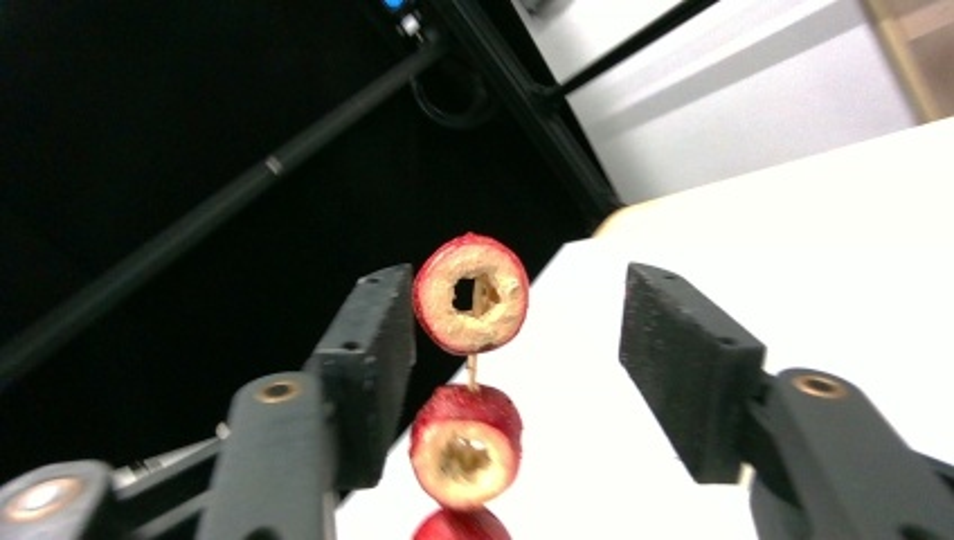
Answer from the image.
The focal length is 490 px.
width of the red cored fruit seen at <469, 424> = 0.029 m
